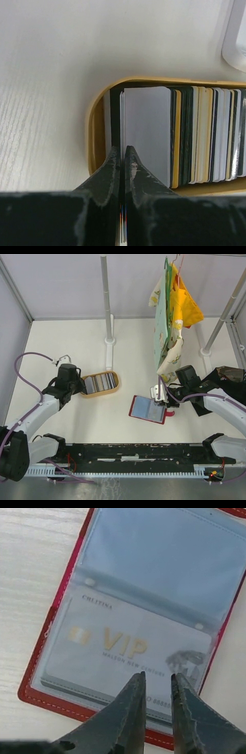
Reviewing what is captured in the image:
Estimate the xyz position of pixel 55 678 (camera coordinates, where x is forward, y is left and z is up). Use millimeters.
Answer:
(203, 37, -27)

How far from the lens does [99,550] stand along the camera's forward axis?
7.99 inches

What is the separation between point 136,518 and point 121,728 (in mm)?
148

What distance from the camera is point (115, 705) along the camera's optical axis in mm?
106

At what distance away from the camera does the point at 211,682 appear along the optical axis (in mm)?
218

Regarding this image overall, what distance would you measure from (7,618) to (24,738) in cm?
7.1

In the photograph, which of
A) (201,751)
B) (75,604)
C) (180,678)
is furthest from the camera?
(75,604)

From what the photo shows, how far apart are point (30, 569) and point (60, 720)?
9.1 cm

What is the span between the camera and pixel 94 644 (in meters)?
0.203

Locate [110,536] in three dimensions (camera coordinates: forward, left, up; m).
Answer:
(0.203, 0.006, 0.054)

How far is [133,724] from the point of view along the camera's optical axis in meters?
0.091

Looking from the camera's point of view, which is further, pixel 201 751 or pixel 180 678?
pixel 180 678

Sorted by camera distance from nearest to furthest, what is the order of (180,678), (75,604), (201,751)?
(201,751), (180,678), (75,604)

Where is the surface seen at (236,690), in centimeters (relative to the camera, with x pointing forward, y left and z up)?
(21.9, -7.4, -3.9)

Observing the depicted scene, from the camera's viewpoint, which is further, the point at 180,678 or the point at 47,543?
the point at 47,543

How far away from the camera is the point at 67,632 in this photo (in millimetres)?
202

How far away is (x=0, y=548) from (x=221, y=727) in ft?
0.559

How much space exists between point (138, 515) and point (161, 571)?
35mm

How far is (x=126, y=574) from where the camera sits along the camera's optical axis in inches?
8.02

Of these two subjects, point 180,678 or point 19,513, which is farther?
point 19,513

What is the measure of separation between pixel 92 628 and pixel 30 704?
0.059 meters

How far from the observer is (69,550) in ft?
0.689

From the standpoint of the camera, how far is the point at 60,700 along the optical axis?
8.05 inches
